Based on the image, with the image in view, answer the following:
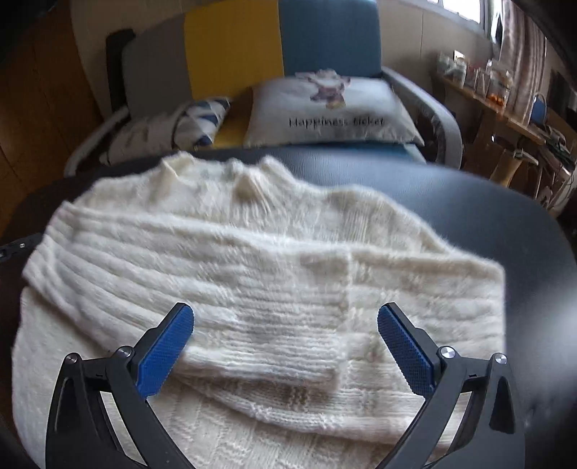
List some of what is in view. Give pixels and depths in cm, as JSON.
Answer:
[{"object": "cream ribbed knit sweater", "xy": [252, 274], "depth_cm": 12.7}, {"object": "cream knitted sweater", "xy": [274, 274], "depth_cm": 12.7}]

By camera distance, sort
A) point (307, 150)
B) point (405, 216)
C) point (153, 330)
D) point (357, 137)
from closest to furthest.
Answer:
1. point (153, 330)
2. point (405, 216)
3. point (307, 150)
4. point (357, 137)

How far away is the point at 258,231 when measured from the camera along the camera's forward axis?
0.534 feet

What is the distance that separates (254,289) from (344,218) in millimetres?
88

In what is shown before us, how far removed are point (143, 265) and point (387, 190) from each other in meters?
0.223

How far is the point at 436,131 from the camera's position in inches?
15.15

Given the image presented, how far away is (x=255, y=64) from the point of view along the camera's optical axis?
24.36 inches

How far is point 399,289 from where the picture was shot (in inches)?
4.87

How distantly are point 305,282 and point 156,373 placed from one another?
9.2 centimetres

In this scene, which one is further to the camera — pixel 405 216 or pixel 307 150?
pixel 307 150

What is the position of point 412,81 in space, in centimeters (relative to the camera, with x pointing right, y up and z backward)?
(64.7, 80.0, -76.1)

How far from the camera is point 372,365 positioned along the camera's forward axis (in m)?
0.102

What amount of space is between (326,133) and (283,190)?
0.468 metres

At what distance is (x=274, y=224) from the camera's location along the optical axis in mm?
170

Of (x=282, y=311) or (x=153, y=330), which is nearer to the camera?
(x=153, y=330)

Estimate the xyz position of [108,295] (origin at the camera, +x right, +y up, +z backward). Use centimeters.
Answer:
(-13.0, -4.1, -12.1)

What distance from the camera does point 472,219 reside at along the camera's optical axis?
17.1cm

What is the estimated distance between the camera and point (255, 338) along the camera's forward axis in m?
0.110
